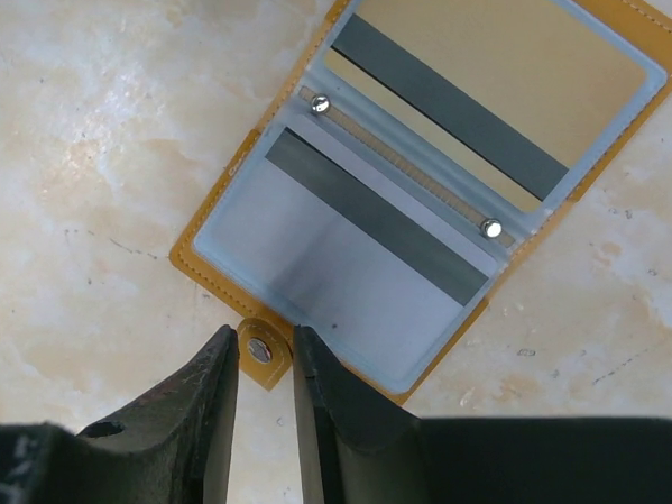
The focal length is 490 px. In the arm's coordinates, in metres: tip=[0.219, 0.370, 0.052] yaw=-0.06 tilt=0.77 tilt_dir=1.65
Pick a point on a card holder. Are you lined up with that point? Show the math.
Card holder: at (666, 44)
Going straight down, the gripper lands at: (279, 313)
Gap right in the image ≈ 0.124 m
Gap up in the image ≈ 0.090 m
Image right, in the arm's axes = (cos(yaw), sin(yaw)) = (cos(-0.06), sin(-0.06)) = (0.998, -0.060)
Image up, in the arm's axes = (-sin(yaw), cos(yaw)) = (0.060, 0.998)
Move = gap right · image right + gap up · image up = 0.124 · (0.998, -0.060) + 0.090 · (0.060, 0.998) = (0.129, 0.082) m
Goal = tip + move = (0.219, 0.370) + (0.129, 0.082) = (0.348, 0.452) m
Distance to move = √(0.129² + 0.082²) = 0.153 m
Lined up (within 0.02 m)? 0.153 ≥ 0.02, so no
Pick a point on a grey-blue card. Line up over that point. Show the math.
Grey-blue card: at (332, 264)
Going straight down, the gripper lands at: (279, 313)
Gap right in the image ≈ 0.019 m
Gap up in the image ≈ 0.018 m
Image right, in the arm's axes = (cos(yaw), sin(yaw)) = (cos(-0.06), sin(-0.06)) = (0.998, -0.060)
Image up, in the arm's axes = (-sin(yaw), cos(yaw)) = (0.060, 0.998)
Move = gap right · image right + gap up · image up = 0.019 · (0.998, -0.060) + 0.018 · (0.060, 0.998) = (0.020, 0.017) m
Goal = tip + move = (0.219, 0.370) + (0.020, 0.017) = (0.239, 0.387) m
Distance to move = √(0.020² + 0.017²) = 0.026 m
Lined up before moving (within 0.02 m)? 0.026 ≥ 0.02, so no
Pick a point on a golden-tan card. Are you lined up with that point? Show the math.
Golden-tan card: at (499, 62)
Going straight down, the gripper lands at: (279, 313)
Gap right in the image ≈ 0.071 m
Gap up in the image ≈ 0.084 m
Image right, in the arm's axes = (cos(yaw), sin(yaw)) = (cos(-0.06), sin(-0.06)) = (0.998, -0.060)
Image up, in the arm's axes = (-sin(yaw), cos(yaw)) = (0.060, 0.998)
Move = gap right · image right + gap up · image up = 0.071 · (0.998, -0.060) + 0.084 · (0.060, 0.998) = (0.076, 0.080) m
Goal = tip + move = (0.219, 0.370) + (0.076, 0.080) = (0.295, 0.450) m
Distance to move = √(0.076² + 0.080²) = 0.110 m
Lined up (within 0.02 m)? 0.110 ≥ 0.02, so no
